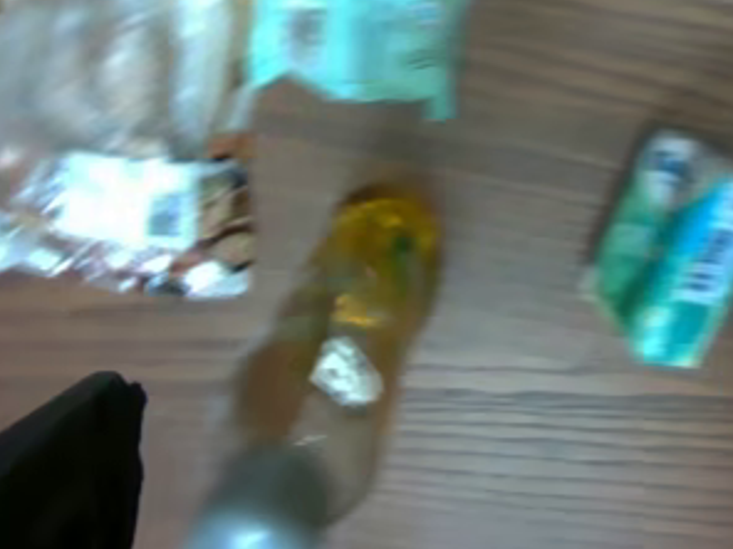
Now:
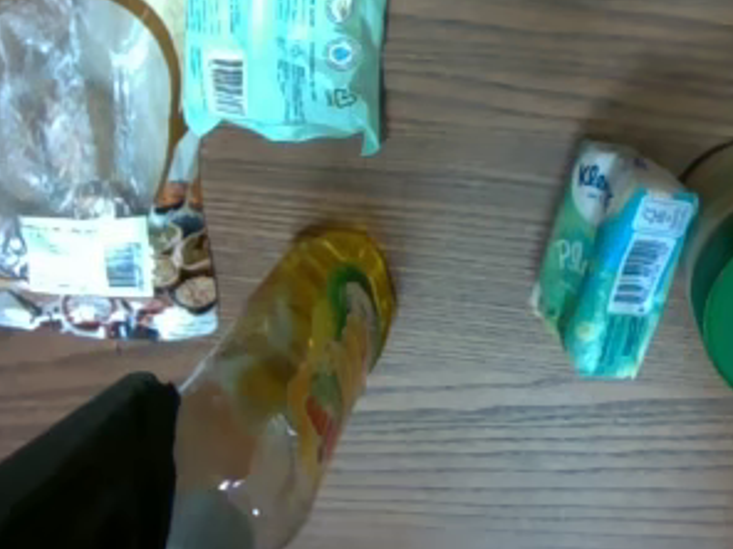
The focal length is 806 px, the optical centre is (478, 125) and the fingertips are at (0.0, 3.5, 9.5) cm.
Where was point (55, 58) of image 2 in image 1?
out of view
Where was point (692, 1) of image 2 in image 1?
out of view
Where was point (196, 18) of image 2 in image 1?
out of view
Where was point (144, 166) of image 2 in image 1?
[199, 113]
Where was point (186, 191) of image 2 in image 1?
[239, 142]
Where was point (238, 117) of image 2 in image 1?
[309, 69]
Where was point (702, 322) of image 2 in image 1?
out of view
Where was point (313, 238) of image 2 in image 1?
[365, 203]
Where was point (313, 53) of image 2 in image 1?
[397, 10]
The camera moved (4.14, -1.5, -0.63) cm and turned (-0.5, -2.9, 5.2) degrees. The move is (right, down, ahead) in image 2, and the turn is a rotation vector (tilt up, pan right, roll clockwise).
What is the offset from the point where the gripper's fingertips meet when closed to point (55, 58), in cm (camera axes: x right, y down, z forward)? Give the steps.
Match in image 1: out of view, so can't triangulate
Depth ≈ 29.4 cm
Right of the camera ≈ -15.6 cm
Down from the camera ≈ -2.5 cm
From the fingertips = (right, down, depth) − fingertips = (-15.6, -2.5, 29.4) − (0.0, 3.5, 9.5) = (-15.6, -6.0, 19.9) cm
Between the fingers? no
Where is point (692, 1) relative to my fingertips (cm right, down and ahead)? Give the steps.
Match in image 1: out of view, so can't triangulate
Depth ≈ 29.6 cm
Right of the camera = (x − centre x) × depth ÷ focal length = (692 − 478) × 29.6 ÷ 806 = 7.9 cm
Down from the camera = (y − centre y) × depth ÷ focal length = (1 − 125) × 29.6 ÷ 806 = -4.6 cm
From the fingertips = (right, down, depth) − fingertips = (7.9, -4.6, 29.6) − (0.0, 3.5, 9.5) = (7.9, -8.1, 20.1) cm
Between the fingers? no
